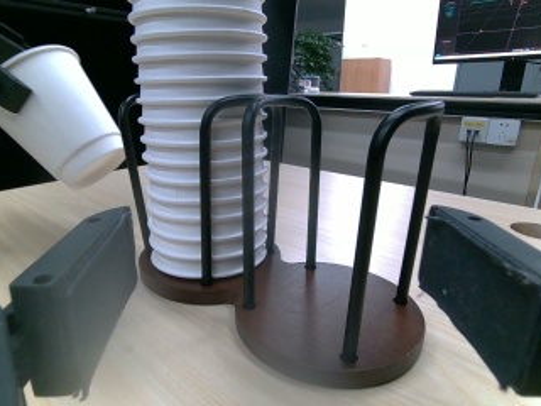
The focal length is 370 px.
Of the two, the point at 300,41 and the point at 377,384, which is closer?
the point at 377,384

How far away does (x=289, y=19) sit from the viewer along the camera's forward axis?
132.7 centimetres

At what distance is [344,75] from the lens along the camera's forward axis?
4431 millimetres

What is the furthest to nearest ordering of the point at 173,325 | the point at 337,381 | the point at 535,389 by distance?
the point at 173,325
the point at 337,381
the point at 535,389

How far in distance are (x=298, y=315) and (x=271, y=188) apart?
0.316 ft

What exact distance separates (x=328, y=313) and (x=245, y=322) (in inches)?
1.89

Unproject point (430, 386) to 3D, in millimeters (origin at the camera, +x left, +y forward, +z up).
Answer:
(-75, 178, -87)

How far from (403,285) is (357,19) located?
4827 millimetres

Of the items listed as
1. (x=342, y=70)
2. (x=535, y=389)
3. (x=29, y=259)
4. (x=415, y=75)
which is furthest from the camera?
(x=342, y=70)

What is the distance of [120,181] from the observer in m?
0.516

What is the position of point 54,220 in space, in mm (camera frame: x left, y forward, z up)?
(227, 372, -19)

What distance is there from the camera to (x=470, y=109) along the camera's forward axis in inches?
43.99

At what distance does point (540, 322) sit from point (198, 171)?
0.600ft

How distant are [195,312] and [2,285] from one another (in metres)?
0.148

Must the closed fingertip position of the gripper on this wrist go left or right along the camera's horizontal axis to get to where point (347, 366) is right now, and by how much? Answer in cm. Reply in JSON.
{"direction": "right", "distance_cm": 3.4}

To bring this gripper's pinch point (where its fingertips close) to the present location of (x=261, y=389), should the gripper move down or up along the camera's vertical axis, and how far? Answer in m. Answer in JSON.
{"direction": "down", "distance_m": 0.081}

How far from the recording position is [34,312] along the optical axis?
0.059 m

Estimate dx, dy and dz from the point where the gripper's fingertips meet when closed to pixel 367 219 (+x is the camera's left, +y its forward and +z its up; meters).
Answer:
(-0.037, 0.037, 0.000)

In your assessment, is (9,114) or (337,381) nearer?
(337,381)

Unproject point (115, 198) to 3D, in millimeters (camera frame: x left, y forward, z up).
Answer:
(192, 443, 5)

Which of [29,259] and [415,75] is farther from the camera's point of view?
[415,75]

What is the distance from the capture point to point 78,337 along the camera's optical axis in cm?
6.4

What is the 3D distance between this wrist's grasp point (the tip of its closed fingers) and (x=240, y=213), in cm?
12.5

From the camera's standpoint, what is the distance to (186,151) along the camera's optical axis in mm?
217

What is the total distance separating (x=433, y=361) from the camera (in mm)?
194

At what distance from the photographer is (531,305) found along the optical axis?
0.068m

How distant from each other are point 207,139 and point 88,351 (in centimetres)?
15.2
